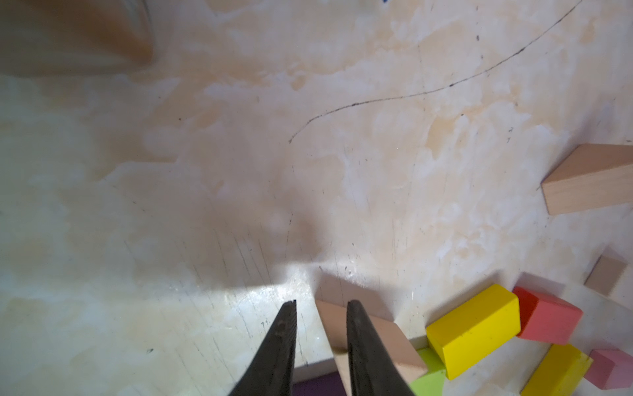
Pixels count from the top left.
Input: longest dimension the yellow block located at (x=482, y=323)
Output: close to 6.3 centimetres
Input: depth of the yellow block located at (x=482, y=323)
Output: It's about 13.7 centimetres away.
Input: Depth to the cut-off green block located at (x=434, y=380), please.
Output: Somewhere near 13.5 centimetres.
